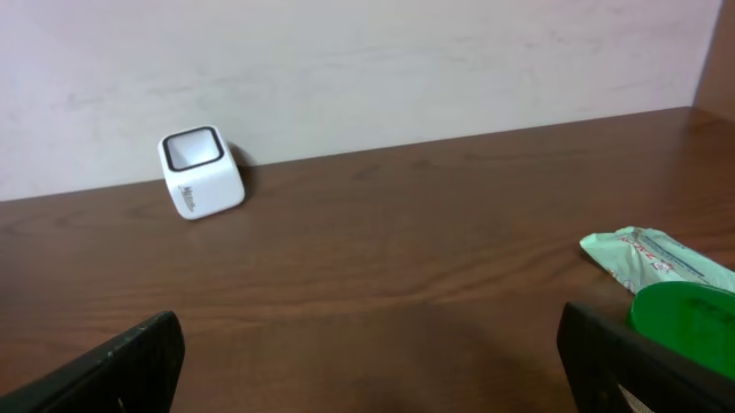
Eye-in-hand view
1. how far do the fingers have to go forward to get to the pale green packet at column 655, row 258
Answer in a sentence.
Counting only the direction the gripper points, the pale green packet at column 655, row 258 is ahead of the jaw tips by 17.5 cm.
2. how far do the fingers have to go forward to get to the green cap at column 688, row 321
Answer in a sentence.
Counting only the direction the gripper points, the green cap at column 688, row 321 is ahead of the jaw tips by 7.3 cm.
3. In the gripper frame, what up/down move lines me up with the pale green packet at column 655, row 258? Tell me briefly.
Move the gripper 8.7 cm down.
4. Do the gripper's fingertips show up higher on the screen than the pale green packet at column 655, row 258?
No.
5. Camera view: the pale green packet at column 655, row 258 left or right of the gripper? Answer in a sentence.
Relative to the gripper, the pale green packet at column 655, row 258 is on the right.
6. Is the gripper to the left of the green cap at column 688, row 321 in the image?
Yes
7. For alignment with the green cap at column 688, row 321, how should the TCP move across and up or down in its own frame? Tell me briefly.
Shift 16.2 cm right and 5.9 cm down.
